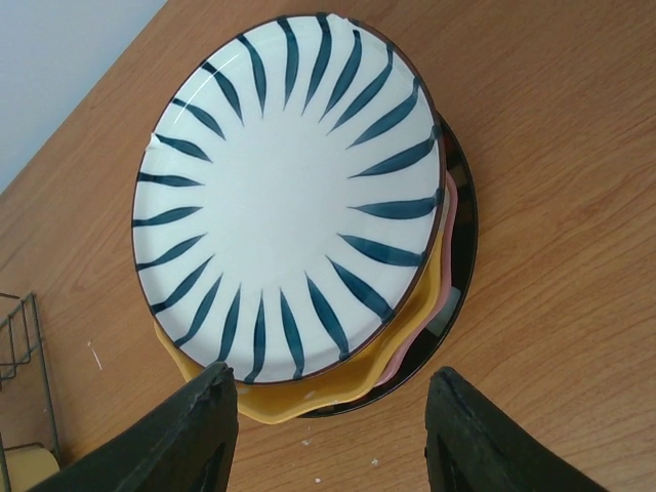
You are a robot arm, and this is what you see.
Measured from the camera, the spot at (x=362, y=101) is 8 inches away.
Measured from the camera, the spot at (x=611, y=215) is 8 inches away.
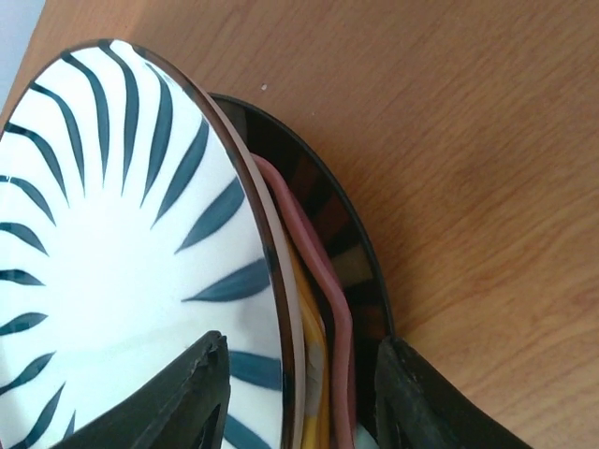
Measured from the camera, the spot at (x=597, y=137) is 4 inches away.
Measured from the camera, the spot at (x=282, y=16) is 7 inches away.
